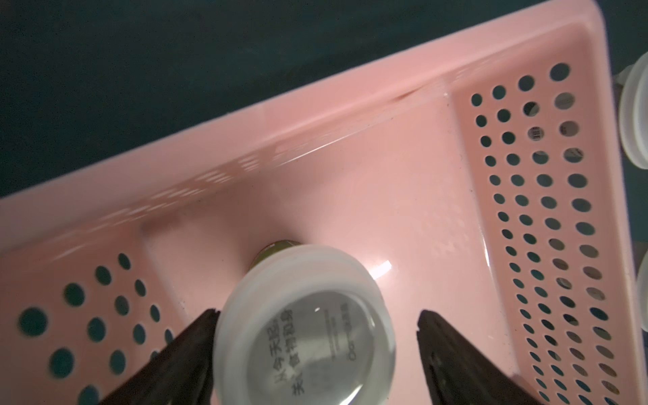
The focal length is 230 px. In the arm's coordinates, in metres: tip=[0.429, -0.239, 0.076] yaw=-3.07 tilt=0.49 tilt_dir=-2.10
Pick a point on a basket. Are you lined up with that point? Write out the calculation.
Basket: at (437, 162)
Where the gripper would land: (295, 270)
Offset right in the image ≈ 0.108 m
Offset up in the image ≈ 0.069 m
Image right, in the arm's axes = (cos(yaw), sin(yaw)) = (cos(-3.07), sin(-3.07)) = (-0.997, -0.072)
Image up, in the arm's axes = (-sin(yaw), cos(yaw)) = (0.072, -0.997)
Move = offset right * image right + offset up * image up = 0.108 * (-0.997, -0.072) + 0.069 * (0.072, -0.997) = (-0.103, -0.077) m
Target = tip + move = (0.429, -0.239) + (-0.103, -0.077) = (0.326, -0.316) m
Distance to move = sqrt((-0.103)^2 + (-0.077)^2) = 0.129 m
Lined up (within 0.02 m)? 0.129 >= 0.02, so no
